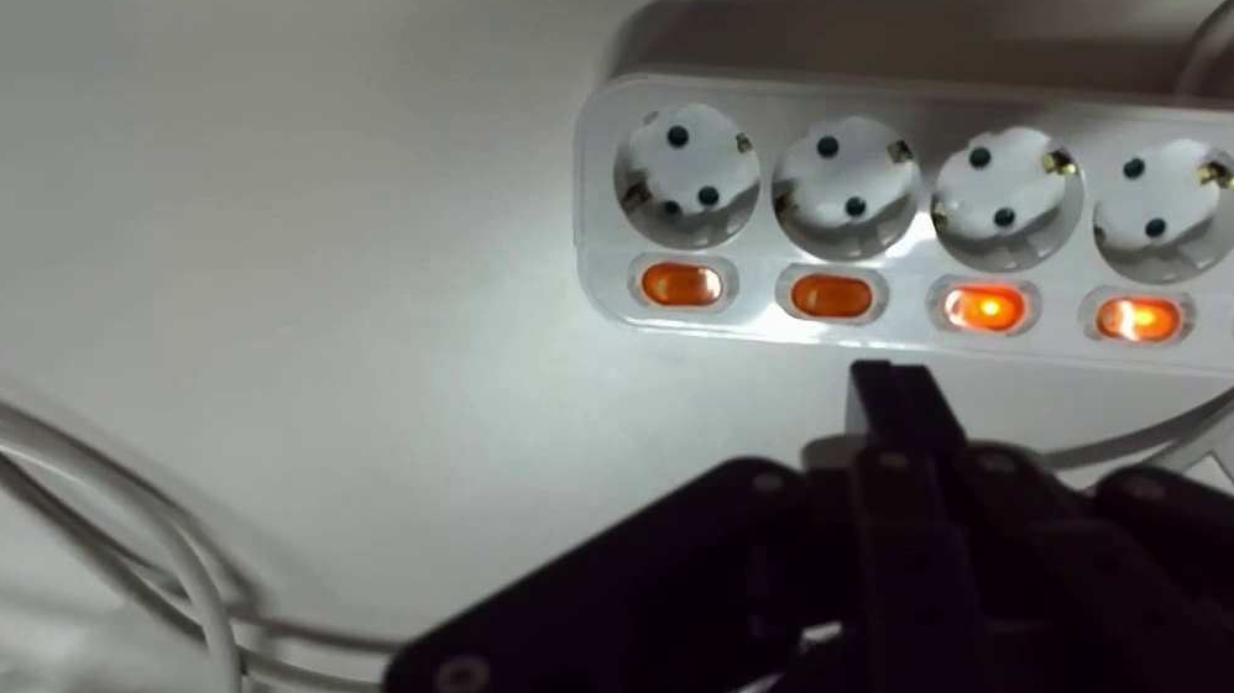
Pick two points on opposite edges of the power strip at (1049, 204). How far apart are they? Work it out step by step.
Physical size ≈ 7.1 cm
Opposite edges: (1038, 362), (1057, 102)
Size in pixels = sqrt((1057 - 1038)^2 + (362 - 102)^2) = 261 px
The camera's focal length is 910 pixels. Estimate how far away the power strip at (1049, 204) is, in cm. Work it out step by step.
Depth = focal length * physical size / size in pixels = 910 * 7.1 / 261 = 24.8 cm
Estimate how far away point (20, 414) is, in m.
0.314
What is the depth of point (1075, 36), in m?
0.267
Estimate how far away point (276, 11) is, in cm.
26.6
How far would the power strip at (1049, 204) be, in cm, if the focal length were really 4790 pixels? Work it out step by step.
Depth = focal length * physical size / size in pixels = 4790 * 7.1 / 261 = 130.3 cm
